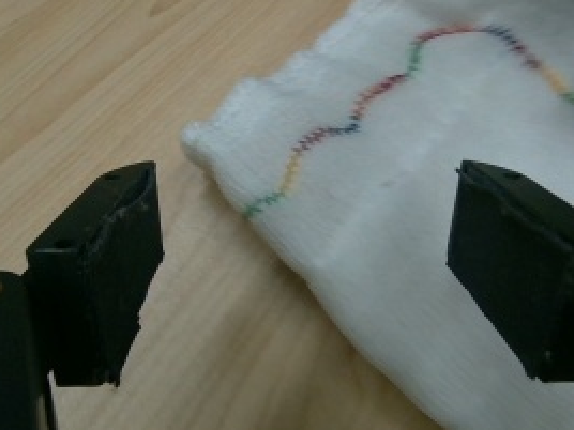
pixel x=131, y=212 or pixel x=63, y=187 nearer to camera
pixel x=131, y=212
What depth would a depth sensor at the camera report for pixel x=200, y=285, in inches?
approx. 5.3 in
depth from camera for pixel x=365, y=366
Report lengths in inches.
approx. 4.9 in
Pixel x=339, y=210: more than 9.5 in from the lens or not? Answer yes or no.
no
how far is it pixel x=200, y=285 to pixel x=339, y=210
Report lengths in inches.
approx. 1.8 in
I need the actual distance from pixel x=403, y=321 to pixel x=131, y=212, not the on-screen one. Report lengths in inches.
approx. 3.0 in
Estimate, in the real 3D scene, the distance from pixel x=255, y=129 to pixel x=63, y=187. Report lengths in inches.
approx. 2.6 in
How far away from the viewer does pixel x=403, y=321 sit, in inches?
approx. 4.9 in
